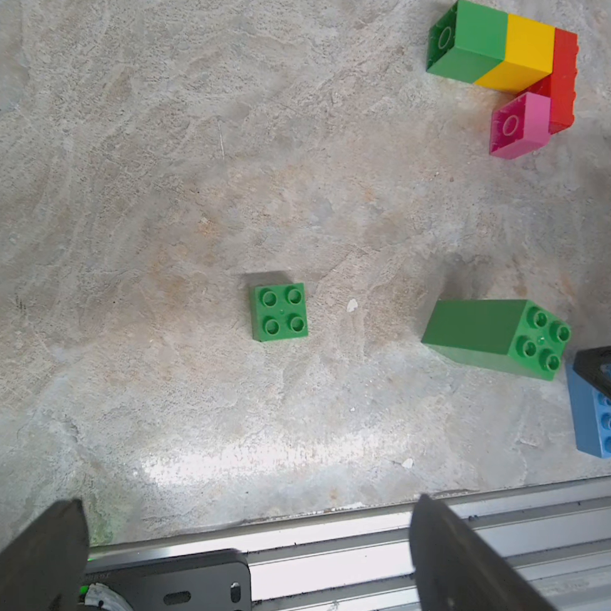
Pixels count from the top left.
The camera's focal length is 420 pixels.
**Find the true width of the small green brick located at [277, 302]. (in inches)**
1.3 inches

**In this picture, how far from the camera is the small green brick located at [277, 302]? (in inches)**
9.9 inches

